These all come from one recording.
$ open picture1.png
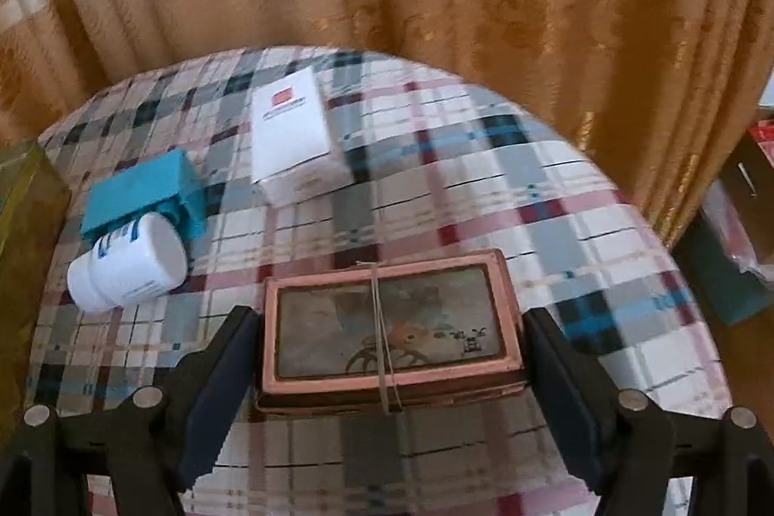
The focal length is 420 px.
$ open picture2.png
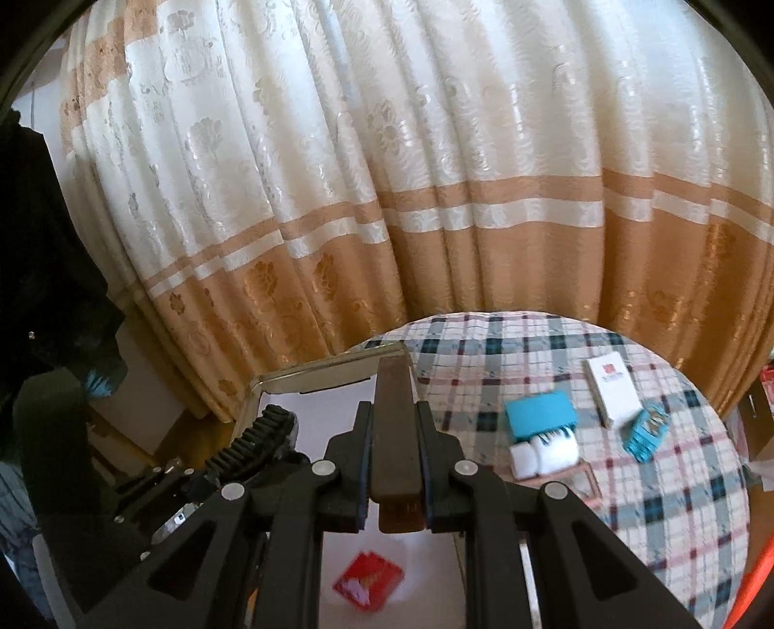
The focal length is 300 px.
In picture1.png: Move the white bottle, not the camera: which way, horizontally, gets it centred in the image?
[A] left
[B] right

[B]

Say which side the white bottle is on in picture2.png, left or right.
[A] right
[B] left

[A]

